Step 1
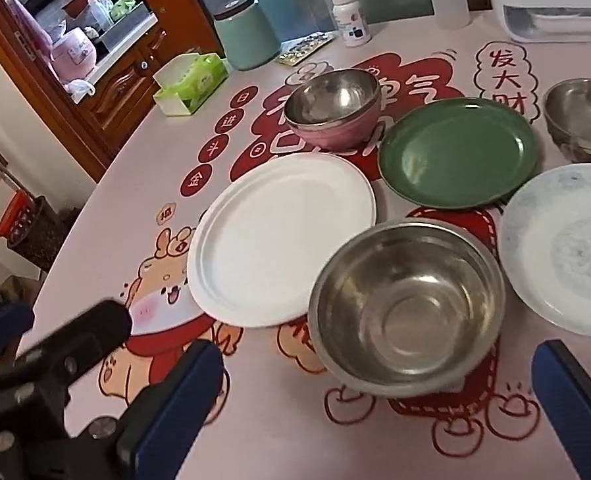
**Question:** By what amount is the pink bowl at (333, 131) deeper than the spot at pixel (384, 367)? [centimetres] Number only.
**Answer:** 13.3

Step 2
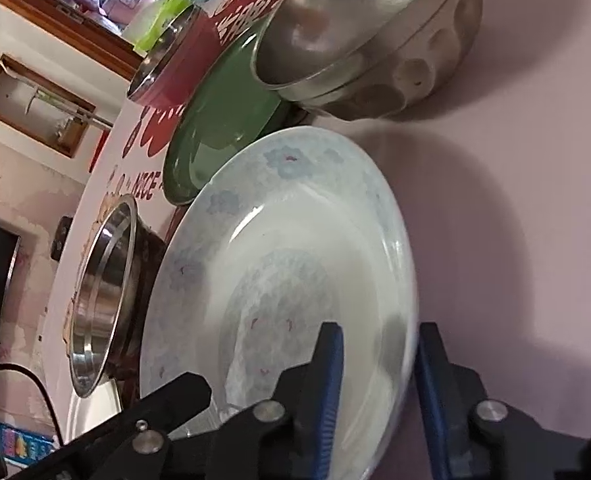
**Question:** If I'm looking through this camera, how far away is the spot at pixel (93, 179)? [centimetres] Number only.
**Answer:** 78.2

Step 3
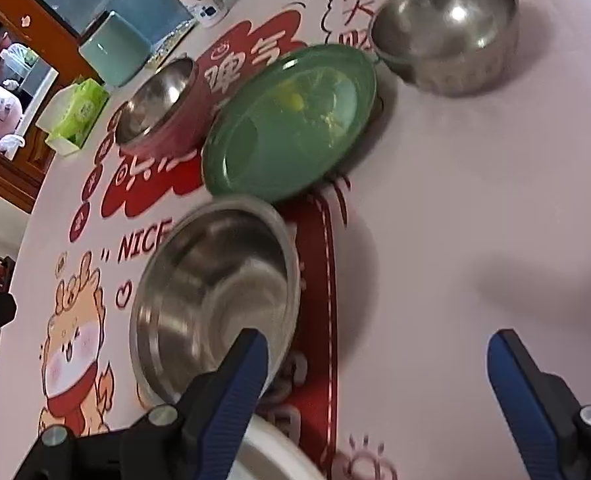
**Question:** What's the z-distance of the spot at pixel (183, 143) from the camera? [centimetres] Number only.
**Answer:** 40.5

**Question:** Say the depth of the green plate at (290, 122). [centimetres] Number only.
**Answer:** 34.7

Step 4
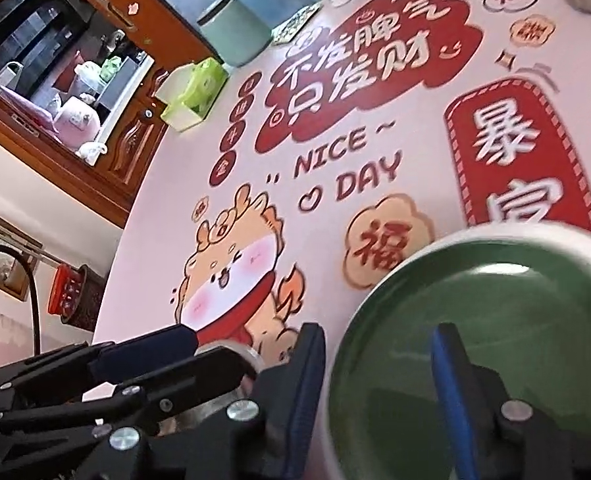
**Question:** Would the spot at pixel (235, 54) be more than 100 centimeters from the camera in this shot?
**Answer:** no

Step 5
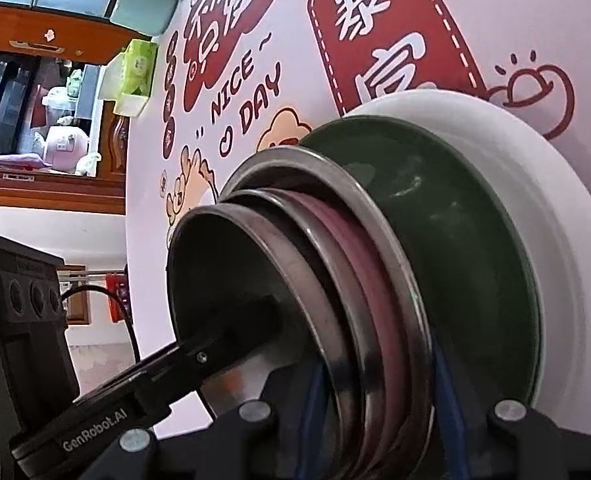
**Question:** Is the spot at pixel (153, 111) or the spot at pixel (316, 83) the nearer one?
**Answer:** spot at pixel (316, 83)

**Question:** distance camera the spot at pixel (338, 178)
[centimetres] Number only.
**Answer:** 12.3

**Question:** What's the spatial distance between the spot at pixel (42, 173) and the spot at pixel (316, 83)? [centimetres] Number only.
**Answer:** 147.1

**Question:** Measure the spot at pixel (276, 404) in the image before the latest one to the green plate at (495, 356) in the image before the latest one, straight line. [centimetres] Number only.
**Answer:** 15.1

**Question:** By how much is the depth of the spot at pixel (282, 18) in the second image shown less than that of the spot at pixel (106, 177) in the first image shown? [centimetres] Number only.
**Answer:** 57.7

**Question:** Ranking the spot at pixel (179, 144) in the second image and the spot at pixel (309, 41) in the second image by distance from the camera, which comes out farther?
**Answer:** spot at pixel (179, 144) in the second image

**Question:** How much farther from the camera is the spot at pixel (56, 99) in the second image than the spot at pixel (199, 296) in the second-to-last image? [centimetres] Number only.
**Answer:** 119.7

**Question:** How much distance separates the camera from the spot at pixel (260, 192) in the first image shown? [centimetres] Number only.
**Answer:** 51.4

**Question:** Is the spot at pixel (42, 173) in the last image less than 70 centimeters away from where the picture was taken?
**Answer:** no

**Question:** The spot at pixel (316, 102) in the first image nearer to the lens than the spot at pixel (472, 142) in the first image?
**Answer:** no

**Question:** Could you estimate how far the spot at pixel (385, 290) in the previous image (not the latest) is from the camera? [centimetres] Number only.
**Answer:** 24.5

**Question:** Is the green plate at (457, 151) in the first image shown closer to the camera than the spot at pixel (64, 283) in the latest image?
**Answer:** yes

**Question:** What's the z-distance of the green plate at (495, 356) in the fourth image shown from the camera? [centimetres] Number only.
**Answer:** 18.9

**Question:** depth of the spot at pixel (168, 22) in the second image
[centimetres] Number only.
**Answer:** 68.1

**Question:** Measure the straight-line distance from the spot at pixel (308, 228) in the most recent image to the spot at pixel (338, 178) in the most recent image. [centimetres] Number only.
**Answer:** 2.0

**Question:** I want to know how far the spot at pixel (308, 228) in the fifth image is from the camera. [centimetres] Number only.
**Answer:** 11.5

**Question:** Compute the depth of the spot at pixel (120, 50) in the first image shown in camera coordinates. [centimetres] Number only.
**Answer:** 155.0

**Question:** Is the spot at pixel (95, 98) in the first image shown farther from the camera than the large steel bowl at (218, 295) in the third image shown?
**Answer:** yes

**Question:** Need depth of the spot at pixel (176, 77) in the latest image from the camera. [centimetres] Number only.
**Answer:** 58.3

